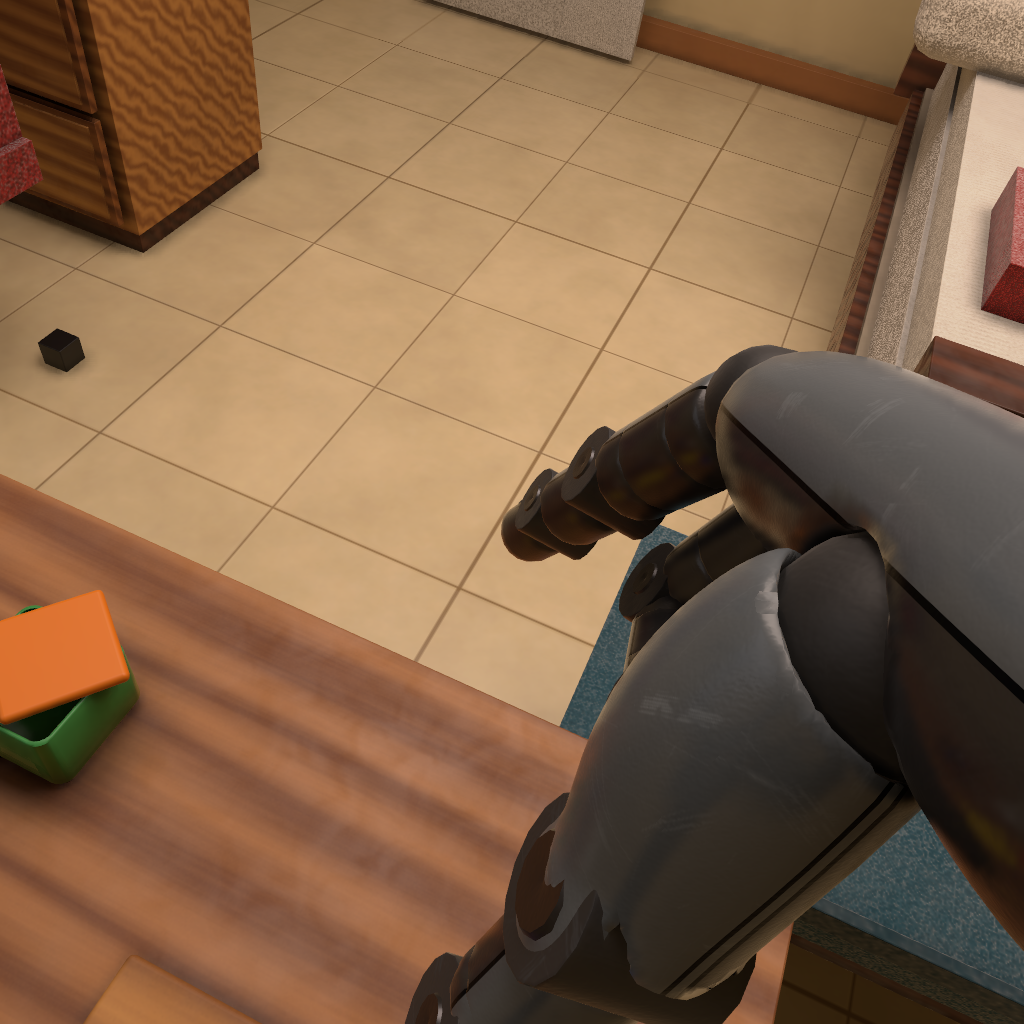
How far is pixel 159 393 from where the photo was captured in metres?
1.951

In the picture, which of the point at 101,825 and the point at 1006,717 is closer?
the point at 1006,717

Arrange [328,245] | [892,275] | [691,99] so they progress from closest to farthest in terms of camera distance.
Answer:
[892,275], [328,245], [691,99]

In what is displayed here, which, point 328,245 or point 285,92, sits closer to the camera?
point 328,245

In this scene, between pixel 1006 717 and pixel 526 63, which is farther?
pixel 526 63

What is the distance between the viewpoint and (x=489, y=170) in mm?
2754

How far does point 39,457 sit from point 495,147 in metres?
1.758

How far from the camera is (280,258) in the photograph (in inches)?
91.58

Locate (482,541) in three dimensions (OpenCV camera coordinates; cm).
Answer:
(-6.0, 6.0, 179.4)

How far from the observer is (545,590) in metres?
1.734

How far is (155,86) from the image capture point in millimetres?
2069

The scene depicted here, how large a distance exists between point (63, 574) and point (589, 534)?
0.606 metres

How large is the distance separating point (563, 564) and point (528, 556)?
157.8 cm

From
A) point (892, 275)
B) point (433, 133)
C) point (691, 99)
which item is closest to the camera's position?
point (892, 275)

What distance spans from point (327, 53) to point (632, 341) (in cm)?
176.1

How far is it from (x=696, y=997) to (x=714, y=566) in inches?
3.04

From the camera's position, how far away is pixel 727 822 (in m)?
0.085

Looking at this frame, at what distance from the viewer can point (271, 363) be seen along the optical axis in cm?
205.9

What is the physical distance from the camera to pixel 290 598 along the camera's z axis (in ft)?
5.411

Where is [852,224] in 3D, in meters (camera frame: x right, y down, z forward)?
(1.088, -0.918, 2.816)

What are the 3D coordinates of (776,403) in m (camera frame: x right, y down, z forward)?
(0.033, -0.014, 0.111)

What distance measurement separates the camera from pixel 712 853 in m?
0.087

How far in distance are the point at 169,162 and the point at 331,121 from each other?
2.544 ft
